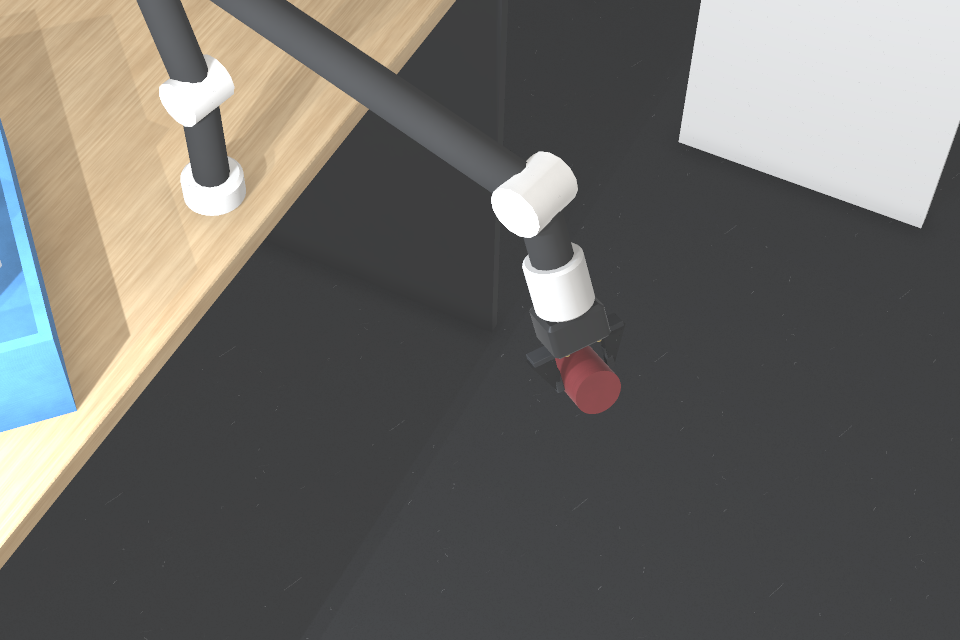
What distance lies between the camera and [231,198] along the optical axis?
172.4cm

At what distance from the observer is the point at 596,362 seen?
1484 mm

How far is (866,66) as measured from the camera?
2.70 m

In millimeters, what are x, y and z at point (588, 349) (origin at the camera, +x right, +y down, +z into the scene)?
(107, 29, 1508)

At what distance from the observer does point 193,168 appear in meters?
1.71

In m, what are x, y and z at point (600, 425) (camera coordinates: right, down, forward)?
(0.206, 0.180, 2.620)

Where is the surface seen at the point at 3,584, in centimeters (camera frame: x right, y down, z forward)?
(-75.1, 41.7, 241.6)

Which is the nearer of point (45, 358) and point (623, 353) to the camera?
point (45, 358)

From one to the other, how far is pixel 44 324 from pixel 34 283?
55 millimetres

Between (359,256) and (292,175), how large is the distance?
3.243 feet

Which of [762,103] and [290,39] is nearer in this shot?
[290,39]

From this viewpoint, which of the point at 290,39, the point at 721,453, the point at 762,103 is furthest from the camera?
the point at 762,103

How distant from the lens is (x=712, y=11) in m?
2.77

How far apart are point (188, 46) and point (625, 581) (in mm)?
1222

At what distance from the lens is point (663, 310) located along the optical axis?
2.78 m

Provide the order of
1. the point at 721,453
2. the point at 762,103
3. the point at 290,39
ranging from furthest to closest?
the point at 762,103 → the point at 721,453 → the point at 290,39

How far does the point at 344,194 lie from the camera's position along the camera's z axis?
2654 millimetres

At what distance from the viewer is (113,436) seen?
2.59 meters

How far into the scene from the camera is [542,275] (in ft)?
4.60

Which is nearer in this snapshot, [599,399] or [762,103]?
[599,399]

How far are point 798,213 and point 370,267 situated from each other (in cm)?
83.0

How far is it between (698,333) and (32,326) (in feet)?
4.64

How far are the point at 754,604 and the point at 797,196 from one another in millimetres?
897
